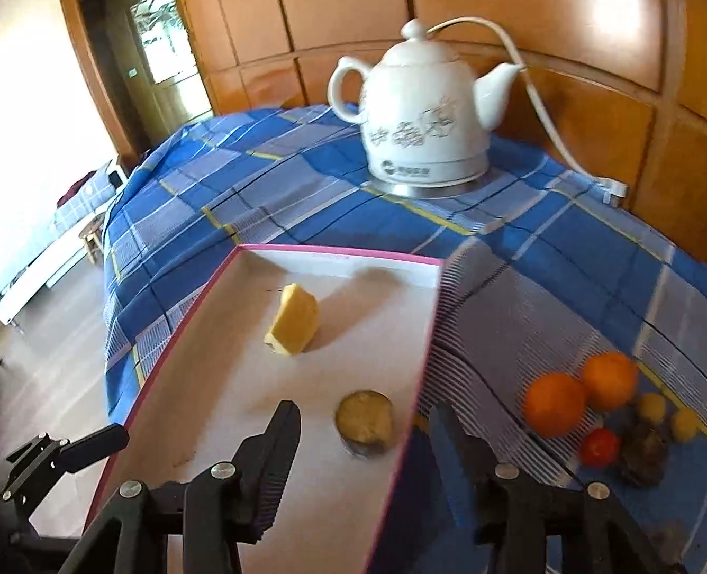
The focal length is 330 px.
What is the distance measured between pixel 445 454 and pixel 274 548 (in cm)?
13.2

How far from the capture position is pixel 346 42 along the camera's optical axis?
0.523 m

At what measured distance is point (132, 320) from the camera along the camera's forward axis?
282mm

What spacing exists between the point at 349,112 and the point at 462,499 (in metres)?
0.435

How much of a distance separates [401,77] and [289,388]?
303mm

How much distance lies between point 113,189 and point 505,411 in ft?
7.438

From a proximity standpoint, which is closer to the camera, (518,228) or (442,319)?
(442,319)

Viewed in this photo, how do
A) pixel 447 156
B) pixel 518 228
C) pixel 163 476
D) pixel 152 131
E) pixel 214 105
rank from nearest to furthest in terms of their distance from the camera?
1. pixel 163 476
2. pixel 518 228
3. pixel 447 156
4. pixel 214 105
5. pixel 152 131

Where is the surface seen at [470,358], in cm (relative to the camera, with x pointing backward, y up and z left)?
(-19.6, -4.5, -7.5)

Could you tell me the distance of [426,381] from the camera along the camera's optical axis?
0.642ft

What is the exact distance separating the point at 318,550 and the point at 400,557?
0.046 m

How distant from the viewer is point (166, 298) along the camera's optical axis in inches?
11.90

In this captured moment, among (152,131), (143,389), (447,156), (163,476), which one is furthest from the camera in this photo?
(152,131)

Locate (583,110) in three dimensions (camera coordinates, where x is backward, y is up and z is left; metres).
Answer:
(-0.290, 0.234, -0.284)

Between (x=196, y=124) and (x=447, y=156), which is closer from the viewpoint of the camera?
(x=447, y=156)

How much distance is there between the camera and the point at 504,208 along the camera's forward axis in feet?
1.026

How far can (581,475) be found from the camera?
137 mm

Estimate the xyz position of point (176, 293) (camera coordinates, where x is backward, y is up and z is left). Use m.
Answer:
(-0.307, -0.003, 0.186)

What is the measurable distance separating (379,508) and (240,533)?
0.122 metres

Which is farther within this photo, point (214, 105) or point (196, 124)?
point (214, 105)

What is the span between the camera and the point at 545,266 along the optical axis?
0.247 m

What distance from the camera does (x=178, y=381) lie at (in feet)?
0.741

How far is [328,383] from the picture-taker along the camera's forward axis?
0.209 m
